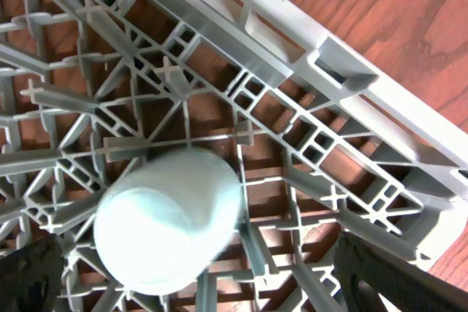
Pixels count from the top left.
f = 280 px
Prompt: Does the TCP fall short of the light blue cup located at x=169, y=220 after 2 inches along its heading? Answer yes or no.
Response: no

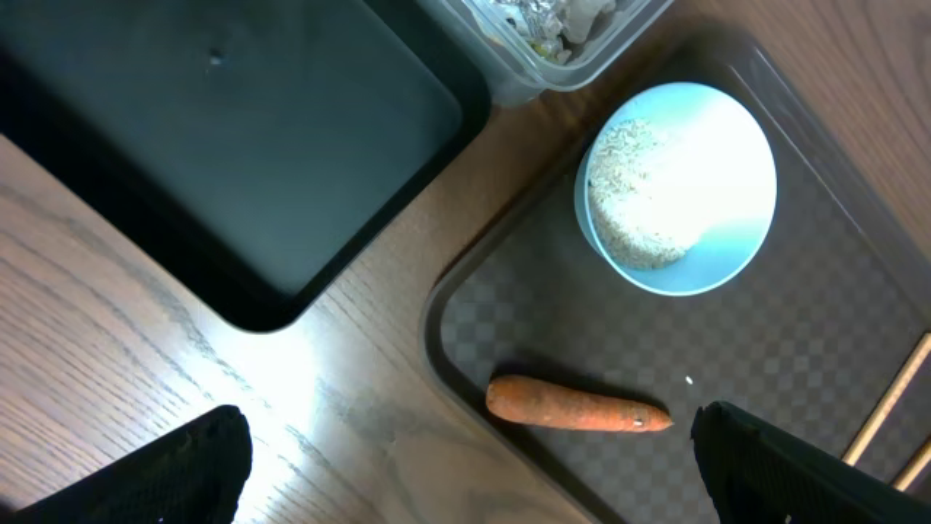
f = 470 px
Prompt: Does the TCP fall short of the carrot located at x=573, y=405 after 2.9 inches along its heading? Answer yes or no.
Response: yes

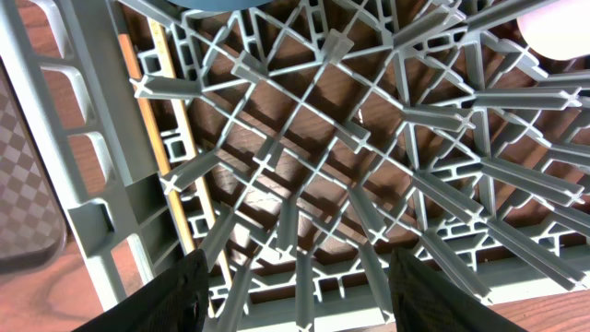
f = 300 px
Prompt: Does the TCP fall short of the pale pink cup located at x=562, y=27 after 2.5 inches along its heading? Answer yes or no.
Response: yes

